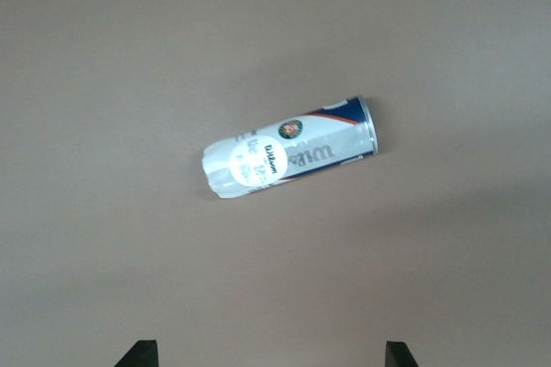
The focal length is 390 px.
Could you tell me how long the can is in the real world? Measure in metres. Round it.
0.21 meters
Is the can more than 0.09 meters in width? Write 1 for yes and 0 for no.
0
What's the depth of the can in this frame? Measure in metres. Round it.
0.45 meters
